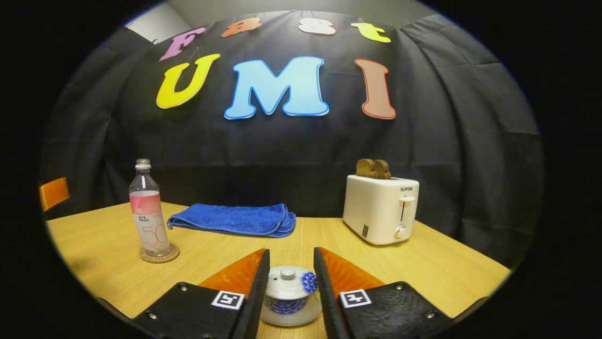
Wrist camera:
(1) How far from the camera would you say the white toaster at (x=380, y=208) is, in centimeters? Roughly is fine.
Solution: About 31 centimeters.
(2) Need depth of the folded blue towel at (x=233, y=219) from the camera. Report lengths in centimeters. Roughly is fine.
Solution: About 41 centimeters.
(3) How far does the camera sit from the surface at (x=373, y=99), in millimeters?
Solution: About 553 millimeters.
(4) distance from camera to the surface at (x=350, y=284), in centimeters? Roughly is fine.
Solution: About 8 centimeters.
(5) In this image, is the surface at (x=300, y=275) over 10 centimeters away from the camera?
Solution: Yes.
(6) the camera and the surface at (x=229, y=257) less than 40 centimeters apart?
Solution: Yes.
